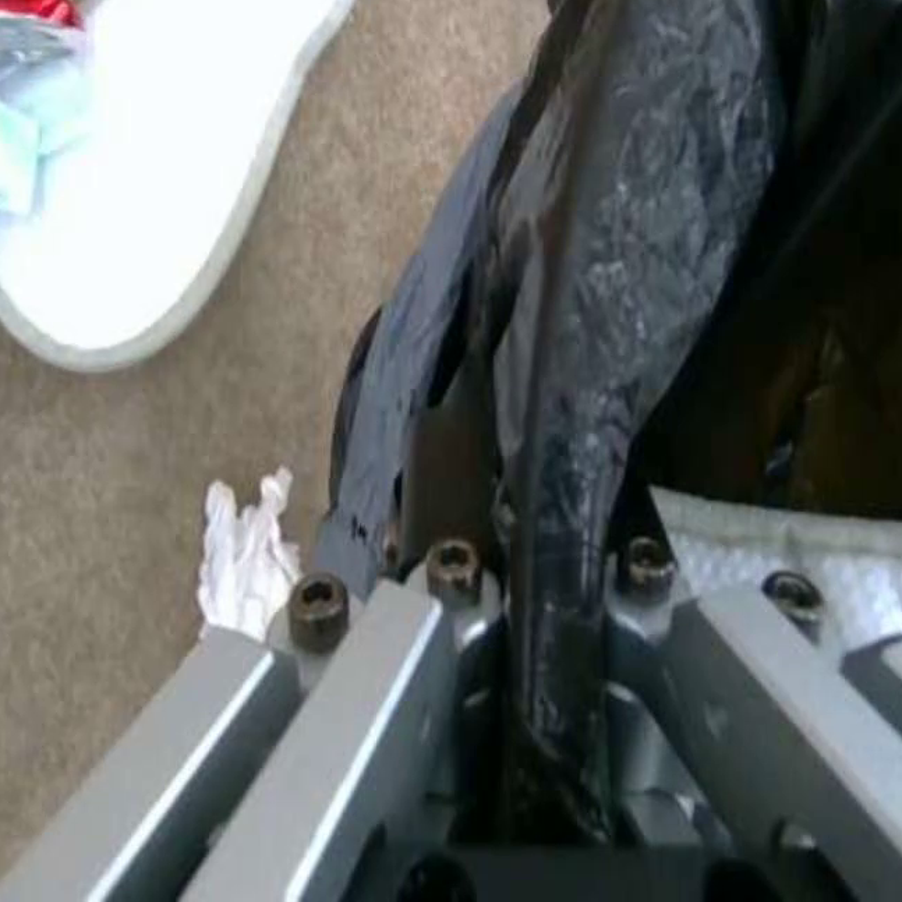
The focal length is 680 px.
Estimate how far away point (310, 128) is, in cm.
42.5
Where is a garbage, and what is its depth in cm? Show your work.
Location: (250, 565)
Edges: (204, 550), (298, 555)
Size in pixels = sqrt((298 - 204)^2 + (555 - 550)^2) = 94 px
True size: about 4.8 cm
Distance from the camera = focal length * true size / size in pixels = 680 * 4.8 / 94 = 34.7 cm
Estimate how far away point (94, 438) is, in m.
0.32
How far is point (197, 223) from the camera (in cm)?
31.6
